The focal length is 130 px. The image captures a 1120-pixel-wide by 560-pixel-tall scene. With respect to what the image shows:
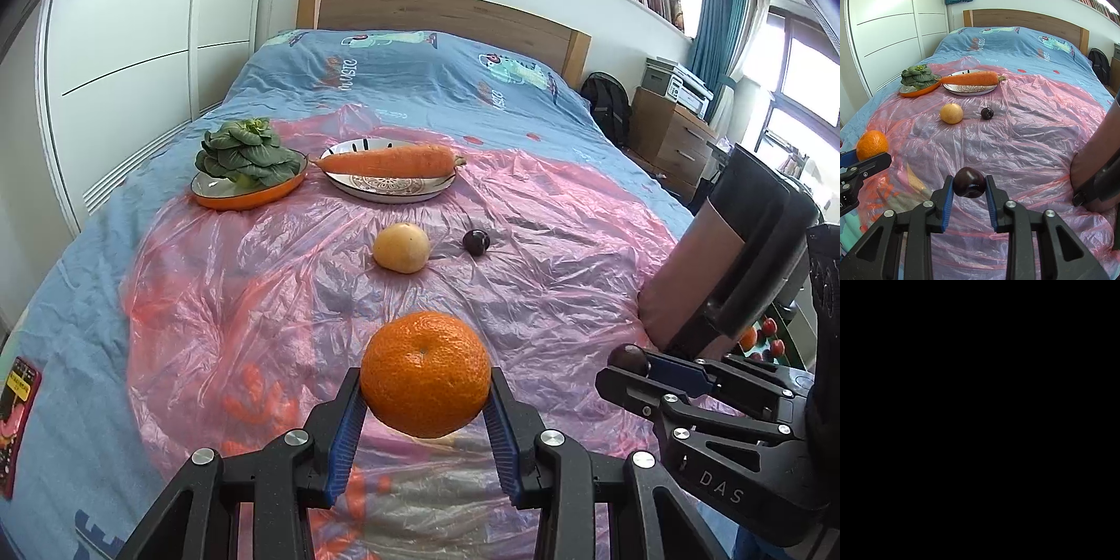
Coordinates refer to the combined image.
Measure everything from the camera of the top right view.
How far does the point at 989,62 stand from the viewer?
605 millimetres

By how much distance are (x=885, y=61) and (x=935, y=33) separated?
2.609ft

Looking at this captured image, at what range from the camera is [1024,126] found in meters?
0.261

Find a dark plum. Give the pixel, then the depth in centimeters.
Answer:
(969, 182), 10.3 centimeters

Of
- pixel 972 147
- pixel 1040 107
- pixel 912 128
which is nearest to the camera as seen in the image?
pixel 972 147

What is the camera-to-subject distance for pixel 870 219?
139mm

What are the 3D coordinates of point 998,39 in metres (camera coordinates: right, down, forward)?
(0.165, -0.805, 0.835)

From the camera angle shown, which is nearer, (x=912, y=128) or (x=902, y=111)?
(x=912, y=128)

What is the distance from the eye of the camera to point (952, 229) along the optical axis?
0.483 ft

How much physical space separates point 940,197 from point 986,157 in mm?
150

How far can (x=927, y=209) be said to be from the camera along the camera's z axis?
6.9 cm

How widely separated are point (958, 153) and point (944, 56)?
0.842m

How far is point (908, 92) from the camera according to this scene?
381 millimetres

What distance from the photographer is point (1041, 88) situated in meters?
0.400

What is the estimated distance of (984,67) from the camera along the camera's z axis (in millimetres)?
495

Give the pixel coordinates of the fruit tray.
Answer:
(1119,226)

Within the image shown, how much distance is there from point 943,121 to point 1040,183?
0.241m

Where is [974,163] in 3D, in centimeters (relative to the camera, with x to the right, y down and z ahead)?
(-0.9, 3.9, 22.0)

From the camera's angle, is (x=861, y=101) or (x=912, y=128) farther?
(x=861, y=101)
